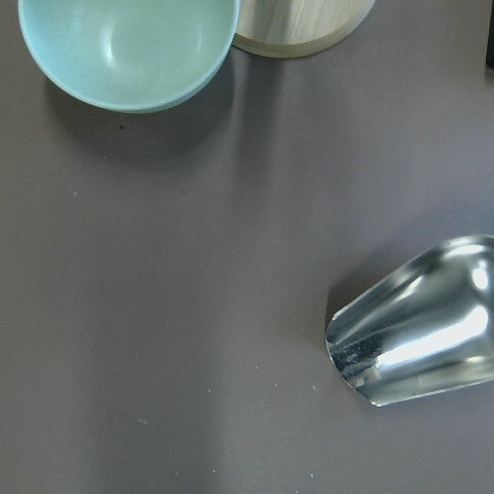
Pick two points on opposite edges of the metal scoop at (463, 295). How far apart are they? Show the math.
True span: about 9.6 cm
Endpoints: (450, 240), (483, 381)
Span in the image = sqrt((483 - 450)^2 + (381 - 240)^2) = 145 px
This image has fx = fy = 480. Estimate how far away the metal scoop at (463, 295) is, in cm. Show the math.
Depth = focal length * true span / span in the image = 480 * 9.6 / 145 = 31.8 cm
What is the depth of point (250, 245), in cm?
34.5
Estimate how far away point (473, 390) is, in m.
0.347
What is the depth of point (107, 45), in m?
0.335
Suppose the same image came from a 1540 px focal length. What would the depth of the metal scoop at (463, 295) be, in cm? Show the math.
Depth = focal length * true span / span in the image = 1540 * 9.6 / 145 = 102.0 cm
